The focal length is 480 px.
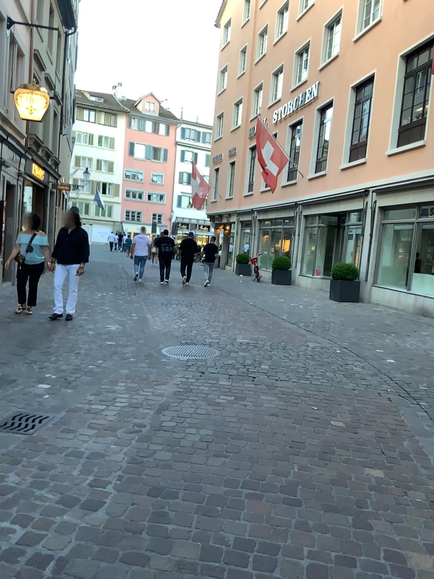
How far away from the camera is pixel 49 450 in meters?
2.80

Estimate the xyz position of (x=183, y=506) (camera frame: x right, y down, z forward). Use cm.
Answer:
(-16, 106, 230)

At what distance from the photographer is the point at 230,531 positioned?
2.13m

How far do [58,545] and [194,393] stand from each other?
219 cm

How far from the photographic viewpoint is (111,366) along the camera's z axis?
471 centimetres

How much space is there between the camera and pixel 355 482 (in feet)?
8.92

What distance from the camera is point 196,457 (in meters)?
2.86

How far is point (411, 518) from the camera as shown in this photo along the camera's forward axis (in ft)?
7.87

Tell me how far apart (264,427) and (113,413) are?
3.57 ft

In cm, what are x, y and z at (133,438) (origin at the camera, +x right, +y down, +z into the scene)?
(-52, 98, 305)

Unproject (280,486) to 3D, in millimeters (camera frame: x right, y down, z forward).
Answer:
(343, 1085, 2578)

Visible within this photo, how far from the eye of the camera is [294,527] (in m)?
2.20

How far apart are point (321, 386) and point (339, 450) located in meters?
1.47

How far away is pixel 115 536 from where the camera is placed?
2.04 m

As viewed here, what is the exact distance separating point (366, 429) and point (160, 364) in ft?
7.16

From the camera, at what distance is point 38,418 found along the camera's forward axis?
10.7 ft
